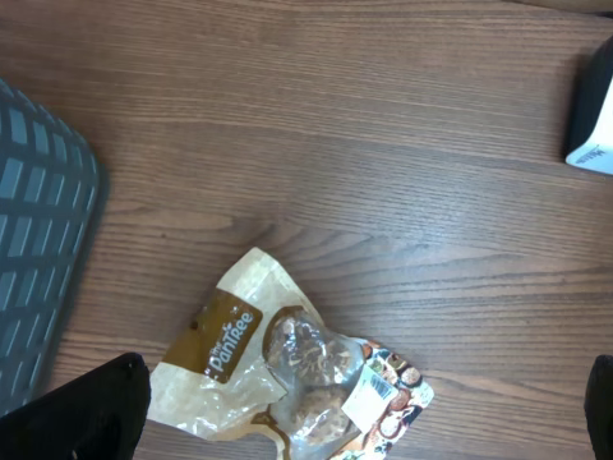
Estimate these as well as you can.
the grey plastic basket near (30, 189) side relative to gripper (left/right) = left
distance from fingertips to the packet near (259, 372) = 27.7 cm
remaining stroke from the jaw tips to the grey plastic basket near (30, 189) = 18.7 cm
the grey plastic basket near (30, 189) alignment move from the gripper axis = 22.2 cm to the left, 2.4 cm down
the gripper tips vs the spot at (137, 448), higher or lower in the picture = higher
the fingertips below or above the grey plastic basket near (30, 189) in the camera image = below
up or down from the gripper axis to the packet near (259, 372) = down
